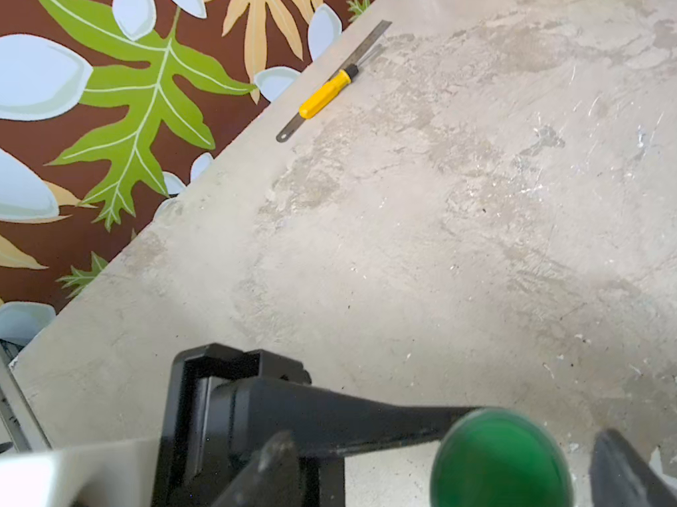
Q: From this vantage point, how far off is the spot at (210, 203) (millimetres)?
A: I'd estimate 544 mm.
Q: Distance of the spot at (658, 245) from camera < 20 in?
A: Yes
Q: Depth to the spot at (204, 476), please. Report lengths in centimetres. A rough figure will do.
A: Around 14 cm.
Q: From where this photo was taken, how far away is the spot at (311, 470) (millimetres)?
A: Close to 177 mm.
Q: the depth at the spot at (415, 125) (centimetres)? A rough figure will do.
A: The depth is 47 cm.
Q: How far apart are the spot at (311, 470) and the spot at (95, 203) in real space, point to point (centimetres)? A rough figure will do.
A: About 49 cm apart.
